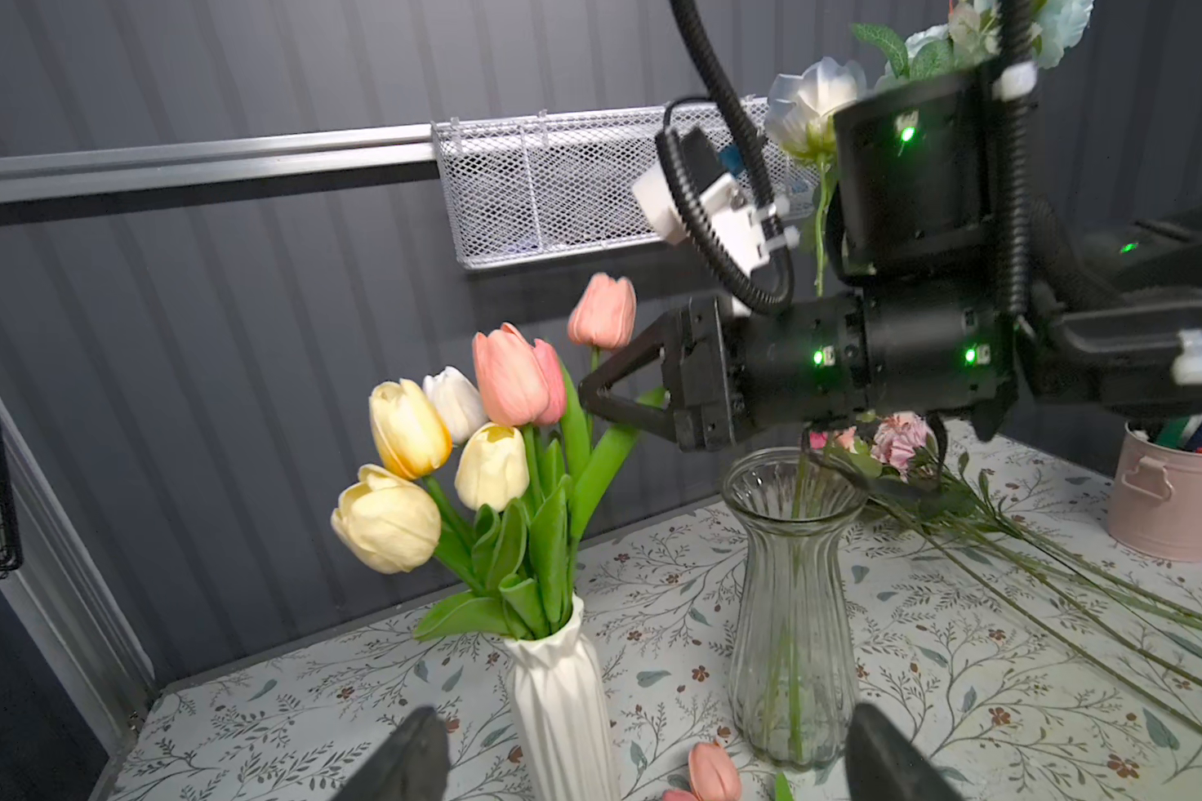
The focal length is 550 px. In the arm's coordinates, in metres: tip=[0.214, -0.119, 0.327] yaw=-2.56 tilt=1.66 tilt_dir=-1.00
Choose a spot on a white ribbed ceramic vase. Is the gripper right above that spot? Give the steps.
White ribbed ceramic vase: at (562, 738)
Where the gripper would land: below the picture
Gap right in the picture ~ -0.075 m
Gap up in the picture ~ 0.179 m
Picture right, in the arm's axes = (cos(yaw), sin(yaw)) = (cos(-2.56), sin(-2.56)) = (-0.836, -0.549)
Picture up, in the arm's axes = (-sin(yaw), cos(yaw)) = (0.549, -0.836)
Move = gap right * picture right + gap up * picture up = -0.075 * (-0.836, -0.549) + 0.179 * (0.549, -0.836) = (0.161, -0.108) m
Target = tip + move = (0.214, -0.119) + (0.161, -0.108) = (0.375, -0.227) m
Length of the move = sqrt(0.161**2 + (-0.108)**2) = 0.194 m
Lined up (within 0.02 m)? 0.194 >= 0.02, so no
